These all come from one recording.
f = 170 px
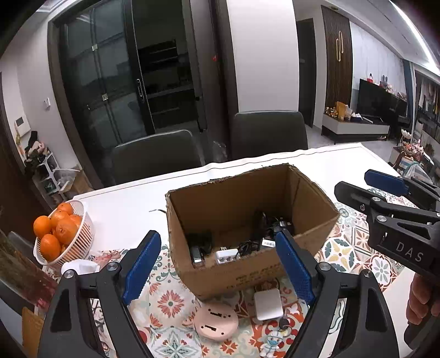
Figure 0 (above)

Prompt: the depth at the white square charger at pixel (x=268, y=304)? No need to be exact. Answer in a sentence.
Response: In camera coordinates, the white square charger at pixel (x=268, y=304) has a depth of 22 centimeters.

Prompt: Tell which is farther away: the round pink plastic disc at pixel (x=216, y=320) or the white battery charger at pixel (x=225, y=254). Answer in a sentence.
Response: In this photo, of the round pink plastic disc at pixel (x=216, y=320) and the white battery charger at pixel (x=225, y=254), the more distant one is the white battery charger.

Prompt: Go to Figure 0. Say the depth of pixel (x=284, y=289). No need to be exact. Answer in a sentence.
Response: The picture puts pixel (x=284, y=289) at a depth of 25 centimeters.

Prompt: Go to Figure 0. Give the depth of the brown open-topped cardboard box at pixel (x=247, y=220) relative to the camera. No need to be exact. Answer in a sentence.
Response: Along the camera's viewing axis, the brown open-topped cardboard box at pixel (x=247, y=220) is 35 centimeters out.

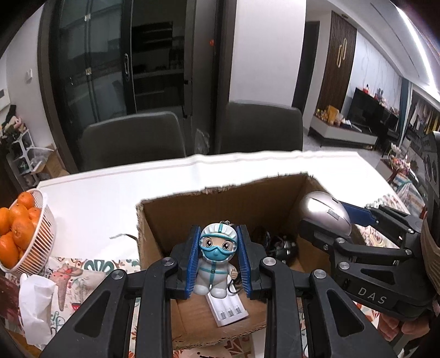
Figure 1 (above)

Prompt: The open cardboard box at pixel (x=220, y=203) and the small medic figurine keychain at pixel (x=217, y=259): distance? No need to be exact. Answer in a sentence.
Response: As the crow flies, the open cardboard box at pixel (x=220, y=203) to the small medic figurine keychain at pixel (x=217, y=259) is 11 centimeters.

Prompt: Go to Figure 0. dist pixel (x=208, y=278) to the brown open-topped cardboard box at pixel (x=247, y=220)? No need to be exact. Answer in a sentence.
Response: In the real scene, pixel (x=208, y=278) and the brown open-topped cardboard box at pixel (x=247, y=220) are separated by 19 centimeters, point to point.

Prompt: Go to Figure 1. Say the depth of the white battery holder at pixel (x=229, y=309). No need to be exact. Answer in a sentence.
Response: As far as I can tell, the white battery holder at pixel (x=229, y=309) is 19 centimeters from the camera.

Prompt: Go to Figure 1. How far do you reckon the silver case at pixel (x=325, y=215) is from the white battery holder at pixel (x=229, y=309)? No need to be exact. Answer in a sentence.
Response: The Euclidean distance from the silver case at pixel (x=325, y=215) to the white battery holder at pixel (x=229, y=309) measures 18 centimeters.

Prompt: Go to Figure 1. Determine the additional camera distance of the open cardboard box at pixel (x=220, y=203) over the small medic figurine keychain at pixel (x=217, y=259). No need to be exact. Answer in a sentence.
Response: Depth-wise, the open cardboard box at pixel (x=220, y=203) exceeds the small medic figurine keychain at pixel (x=217, y=259) by 10 centimeters.

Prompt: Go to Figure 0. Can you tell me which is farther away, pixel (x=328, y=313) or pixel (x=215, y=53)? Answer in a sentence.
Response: Comparing pixel (x=328, y=313) with pixel (x=215, y=53), the object at greater depth is pixel (x=215, y=53).

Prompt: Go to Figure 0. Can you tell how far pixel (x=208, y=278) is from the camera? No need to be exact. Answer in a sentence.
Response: Pixel (x=208, y=278) lies at roughly 18 centimeters from the camera.

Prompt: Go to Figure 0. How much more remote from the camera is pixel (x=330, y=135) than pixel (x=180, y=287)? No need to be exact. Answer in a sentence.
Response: Measured from the camera, pixel (x=330, y=135) sits behind pixel (x=180, y=287) by 186 centimeters.

